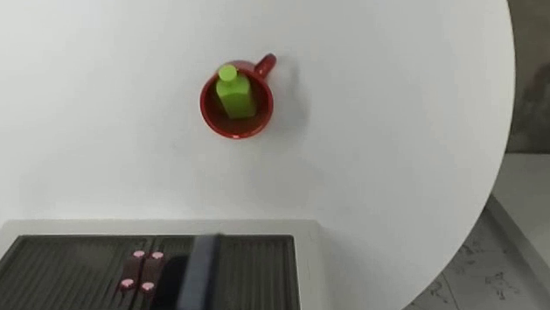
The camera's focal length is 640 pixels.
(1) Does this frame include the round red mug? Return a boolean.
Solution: True
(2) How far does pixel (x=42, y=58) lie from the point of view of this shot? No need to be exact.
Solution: 0.88 m.
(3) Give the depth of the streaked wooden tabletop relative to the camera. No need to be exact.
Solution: The camera can't see the streaked wooden tabletop from here.
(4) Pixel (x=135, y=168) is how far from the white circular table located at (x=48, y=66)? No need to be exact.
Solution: Around 0.18 m.
